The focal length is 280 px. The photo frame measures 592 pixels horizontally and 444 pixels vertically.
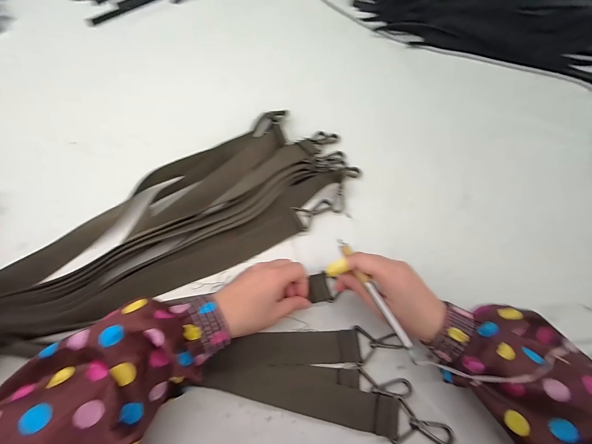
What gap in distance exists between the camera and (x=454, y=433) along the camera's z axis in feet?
0.94

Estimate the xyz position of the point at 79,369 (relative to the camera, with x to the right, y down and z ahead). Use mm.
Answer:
(-184, 125, 236)

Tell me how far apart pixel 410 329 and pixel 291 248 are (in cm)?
17.8

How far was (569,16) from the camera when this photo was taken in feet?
2.25

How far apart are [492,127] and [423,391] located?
57.4 centimetres

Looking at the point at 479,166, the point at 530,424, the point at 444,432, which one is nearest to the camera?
the point at 530,424

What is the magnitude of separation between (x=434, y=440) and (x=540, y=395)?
10.6 centimetres

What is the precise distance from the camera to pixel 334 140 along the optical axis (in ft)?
1.65

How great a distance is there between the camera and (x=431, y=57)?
25.24 inches

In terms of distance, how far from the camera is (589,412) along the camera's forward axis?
232mm

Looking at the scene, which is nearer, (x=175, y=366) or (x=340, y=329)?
(x=175, y=366)

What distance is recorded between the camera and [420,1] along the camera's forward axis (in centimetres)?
68.4

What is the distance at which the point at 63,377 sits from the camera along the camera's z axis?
0.755ft

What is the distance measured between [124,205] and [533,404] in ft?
1.69

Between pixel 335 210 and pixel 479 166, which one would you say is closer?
pixel 335 210

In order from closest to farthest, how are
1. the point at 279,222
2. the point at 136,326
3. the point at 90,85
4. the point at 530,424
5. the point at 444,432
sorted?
1. the point at 136,326
2. the point at 530,424
3. the point at 444,432
4. the point at 279,222
5. the point at 90,85

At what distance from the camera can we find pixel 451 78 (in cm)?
63.1

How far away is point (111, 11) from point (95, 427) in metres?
0.84

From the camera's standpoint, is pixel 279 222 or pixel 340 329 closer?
pixel 340 329

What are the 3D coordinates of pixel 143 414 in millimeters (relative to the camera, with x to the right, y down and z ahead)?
(-124, 157, 227)

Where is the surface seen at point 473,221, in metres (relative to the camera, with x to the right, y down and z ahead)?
(0.290, -0.001, 0.455)

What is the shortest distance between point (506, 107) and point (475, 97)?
6.6 cm

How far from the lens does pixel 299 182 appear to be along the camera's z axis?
41.2cm
